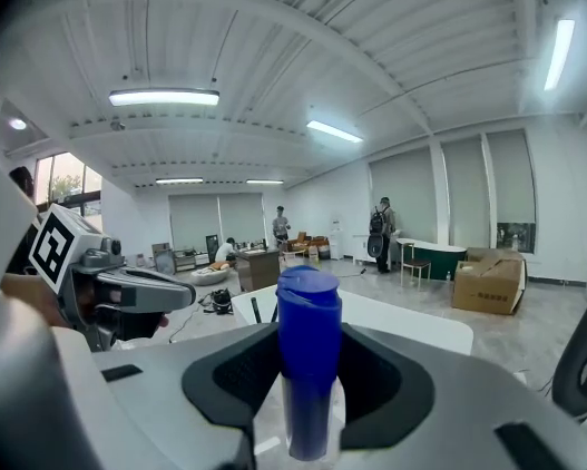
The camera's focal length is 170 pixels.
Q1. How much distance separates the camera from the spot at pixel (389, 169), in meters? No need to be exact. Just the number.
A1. 3.52

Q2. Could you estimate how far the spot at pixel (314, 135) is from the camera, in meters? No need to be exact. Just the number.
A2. 3.24

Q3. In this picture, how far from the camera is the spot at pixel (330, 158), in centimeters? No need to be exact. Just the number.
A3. 454

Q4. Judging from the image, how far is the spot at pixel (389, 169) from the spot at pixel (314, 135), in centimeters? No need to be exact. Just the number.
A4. 195

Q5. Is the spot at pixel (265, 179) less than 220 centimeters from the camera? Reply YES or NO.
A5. NO

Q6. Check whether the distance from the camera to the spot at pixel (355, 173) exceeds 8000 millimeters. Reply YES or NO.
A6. NO

